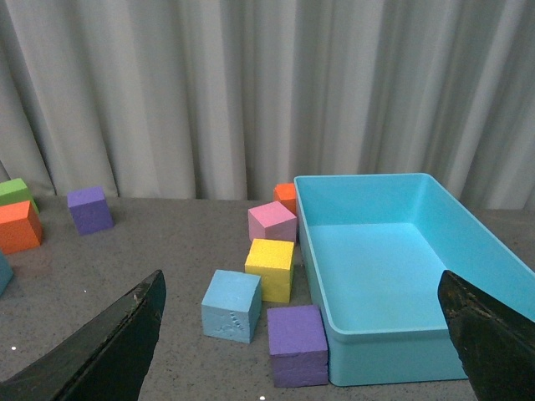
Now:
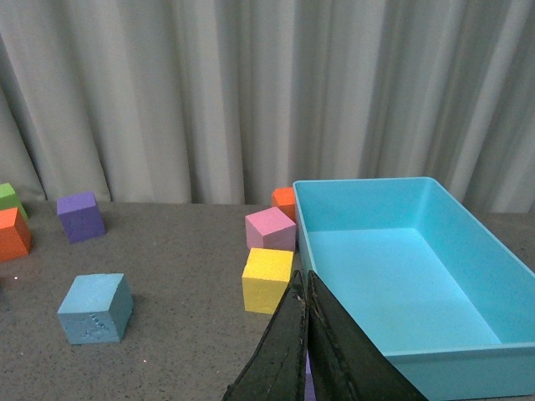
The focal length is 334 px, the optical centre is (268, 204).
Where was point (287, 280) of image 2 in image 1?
[287, 268]
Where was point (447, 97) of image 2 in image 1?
[443, 96]
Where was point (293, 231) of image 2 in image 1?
[294, 224]
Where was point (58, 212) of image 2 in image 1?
[69, 205]
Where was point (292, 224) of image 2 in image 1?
[293, 217]
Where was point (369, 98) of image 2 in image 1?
[368, 97]
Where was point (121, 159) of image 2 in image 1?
[128, 155]
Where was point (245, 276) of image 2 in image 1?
[248, 264]
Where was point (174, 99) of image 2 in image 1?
[180, 98]
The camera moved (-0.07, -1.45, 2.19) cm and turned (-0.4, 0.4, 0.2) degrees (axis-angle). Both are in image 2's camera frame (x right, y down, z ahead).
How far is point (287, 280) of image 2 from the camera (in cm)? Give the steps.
Match in image 1: (287, 268)
Lens distortion: small
Without the rotation = (287, 268) rotated by (0.4, -0.4, -0.2) degrees = (285, 265)
Disparity in y = 265 − 280 = -15 px
Pixels from centre = 265 − 204 = 61 px
Depth = (focal length × move down − pixels from centre × move ahead) / disparity = (334 × (-1.45) − 61 × 2.19) / (-15) = (-484.3 − 133.59) / (-15) = -617.89 / (-15) = 41.2 cm
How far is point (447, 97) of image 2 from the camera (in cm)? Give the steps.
Match in image 1: (443, 96)
Lens distortion: small
Without the rotation = (443, 96) rotated by (0.4, -0.4, -0.2) degrees = (440, 93)
Disparity in x = 440 − 447 = -7 px, too small to triangulate
Estimated depth ≈ 60.4 cm
